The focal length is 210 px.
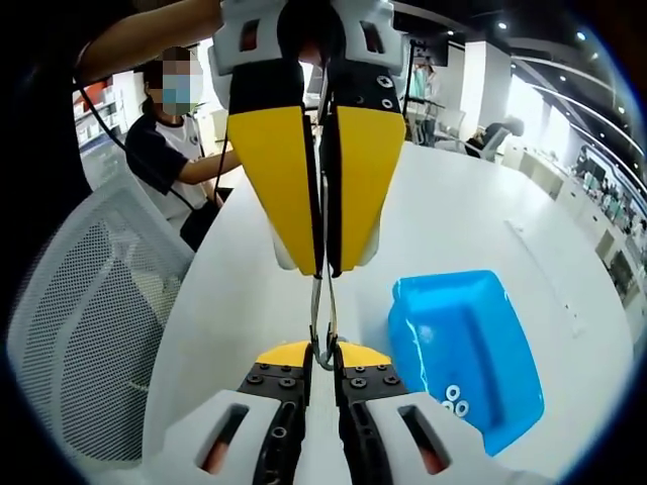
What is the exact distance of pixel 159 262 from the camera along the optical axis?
0.695 ft

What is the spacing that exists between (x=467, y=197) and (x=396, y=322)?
38.4cm

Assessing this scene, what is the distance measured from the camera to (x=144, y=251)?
0.192 m

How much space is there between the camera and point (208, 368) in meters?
0.152

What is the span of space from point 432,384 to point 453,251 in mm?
192

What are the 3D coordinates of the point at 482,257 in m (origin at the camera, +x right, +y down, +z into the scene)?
(0.238, 0.015, 0.259)

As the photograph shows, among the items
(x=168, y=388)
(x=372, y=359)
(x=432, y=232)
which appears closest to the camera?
(x=372, y=359)

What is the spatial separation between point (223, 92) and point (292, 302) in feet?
0.633

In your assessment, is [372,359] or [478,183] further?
[478,183]

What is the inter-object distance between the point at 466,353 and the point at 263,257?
0.255m

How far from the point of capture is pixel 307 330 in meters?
0.188

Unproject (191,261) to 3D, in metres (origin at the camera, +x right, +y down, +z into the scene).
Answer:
(-0.185, 0.020, 0.256)

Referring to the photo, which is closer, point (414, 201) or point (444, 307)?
point (444, 307)

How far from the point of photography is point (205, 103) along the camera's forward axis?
286.6 centimetres

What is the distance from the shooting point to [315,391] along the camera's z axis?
0.479 ft

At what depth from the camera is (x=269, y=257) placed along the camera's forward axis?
0.257 metres

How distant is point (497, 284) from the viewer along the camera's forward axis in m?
0.161

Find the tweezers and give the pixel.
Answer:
(315, 303)
